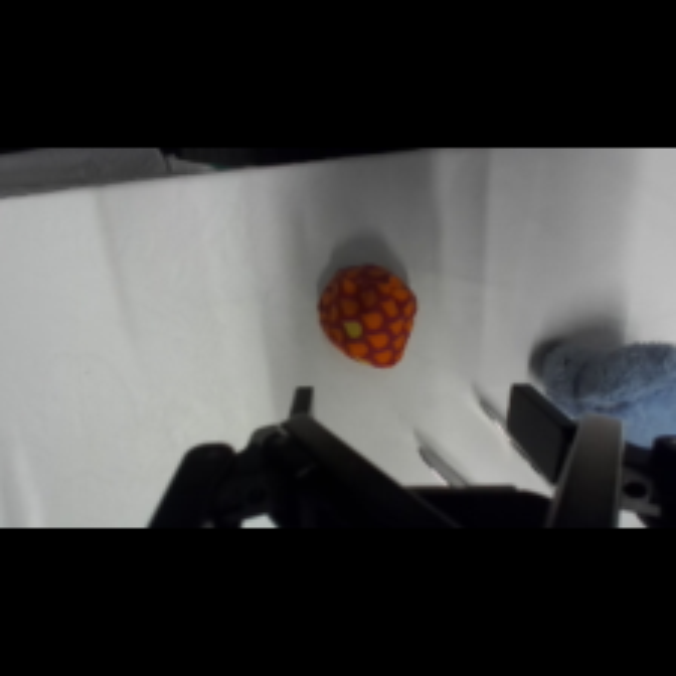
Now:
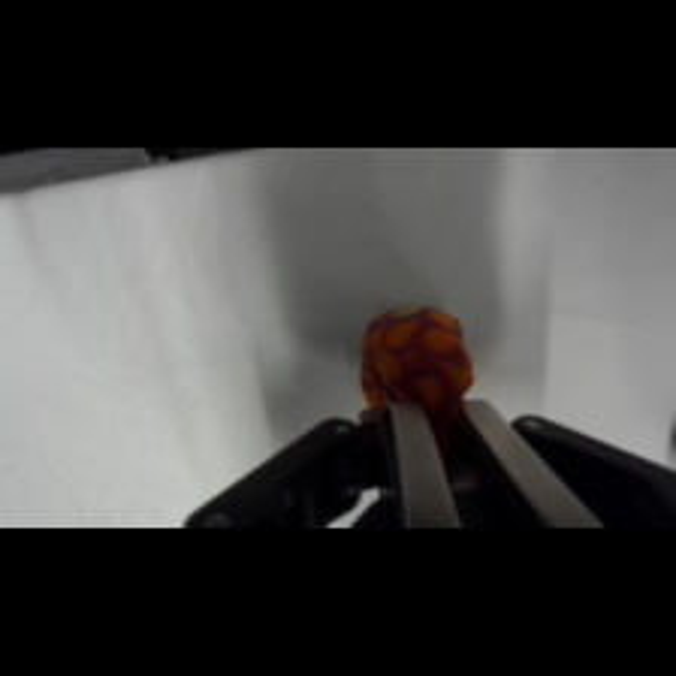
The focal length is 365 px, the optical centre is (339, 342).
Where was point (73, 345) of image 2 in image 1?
[144, 284]
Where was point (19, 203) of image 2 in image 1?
[120, 190]
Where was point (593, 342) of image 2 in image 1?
[475, 296]
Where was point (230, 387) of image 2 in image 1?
[247, 318]
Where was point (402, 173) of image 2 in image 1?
[361, 186]
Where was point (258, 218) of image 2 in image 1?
[271, 208]
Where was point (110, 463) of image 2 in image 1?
[160, 369]
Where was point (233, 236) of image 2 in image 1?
[256, 218]
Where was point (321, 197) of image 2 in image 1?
[311, 197]
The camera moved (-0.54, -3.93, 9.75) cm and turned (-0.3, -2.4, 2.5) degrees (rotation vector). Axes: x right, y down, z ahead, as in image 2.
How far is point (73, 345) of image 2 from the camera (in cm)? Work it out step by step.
In image 1: (144, 284)
Lens distortion: small
Corrected for the turn = (144, 284) rotated by (0.3, 2.4, -2.5) degrees = (161, 291)
Disparity in x = 161 - 73 = 88 px
Pixels from centre = 161 - 339 = -178 px
Depth = (focal length * move right - pixels from centre * move ahead) / disparity = (365 * (-0.54) - (-178) * 9.75) / 88 = (-197.1 - (-1735.5)) / 88 = 1538.4 / 88 = 17.5 cm
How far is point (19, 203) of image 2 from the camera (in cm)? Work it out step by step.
In image 1: (120, 190)
Lens distortion: small
Corrected for the turn = (120, 190) rotated by (0.3, 2.4, -2.5) degrees = (134, 201)
Disparity in x = 134 - 19 = 115 px
Pixels from centre = 134 - 339 = -205 px
Depth = (focal length * move right - pixels from centre * move ahead) / disparity = (365 * (-0.54) - (-205) * 9.75) / 115 = (-197.1 - (-1998.75)) / 115 = 1801.65 / 115 = 15.7 cm
